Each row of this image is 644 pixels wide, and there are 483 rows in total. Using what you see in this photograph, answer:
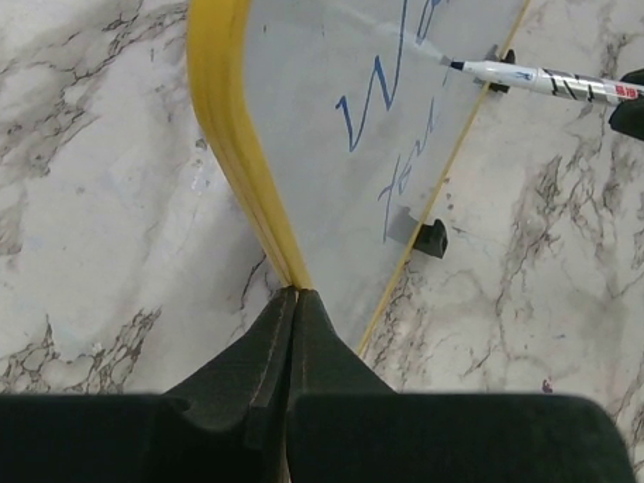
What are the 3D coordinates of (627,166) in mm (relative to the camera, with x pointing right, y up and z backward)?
(241, 59, -430)

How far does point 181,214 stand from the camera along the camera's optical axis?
326 millimetres

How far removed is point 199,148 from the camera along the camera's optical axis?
33.7 centimetres

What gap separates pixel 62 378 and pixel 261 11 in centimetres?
26.4

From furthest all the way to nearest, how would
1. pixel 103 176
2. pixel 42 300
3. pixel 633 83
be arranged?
pixel 103 176 → pixel 42 300 → pixel 633 83

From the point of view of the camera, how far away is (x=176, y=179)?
329mm

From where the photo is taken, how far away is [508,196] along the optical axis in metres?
0.393

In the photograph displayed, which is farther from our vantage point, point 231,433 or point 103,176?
point 103,176

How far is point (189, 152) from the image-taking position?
334 millimetres

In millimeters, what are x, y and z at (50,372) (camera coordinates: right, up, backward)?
(-143, -69, -290)

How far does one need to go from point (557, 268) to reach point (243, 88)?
0.356 metres

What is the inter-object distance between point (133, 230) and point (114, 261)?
0.067 feet

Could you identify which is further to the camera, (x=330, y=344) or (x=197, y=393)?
(x=330, y=344)

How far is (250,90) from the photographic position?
0.091 metres

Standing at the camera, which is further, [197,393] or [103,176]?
[103,176]

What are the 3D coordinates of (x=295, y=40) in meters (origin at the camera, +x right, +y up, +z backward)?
(-0.005, 0.037, -0.101)

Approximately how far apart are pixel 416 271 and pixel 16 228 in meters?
0.238

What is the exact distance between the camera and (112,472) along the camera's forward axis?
0.031 metres

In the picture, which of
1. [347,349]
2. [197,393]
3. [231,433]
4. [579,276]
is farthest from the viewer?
[579,276]

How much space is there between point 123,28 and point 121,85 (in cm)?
3.8

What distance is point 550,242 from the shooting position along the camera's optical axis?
0.395 metres

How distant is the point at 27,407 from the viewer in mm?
33

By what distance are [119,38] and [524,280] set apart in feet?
1.016
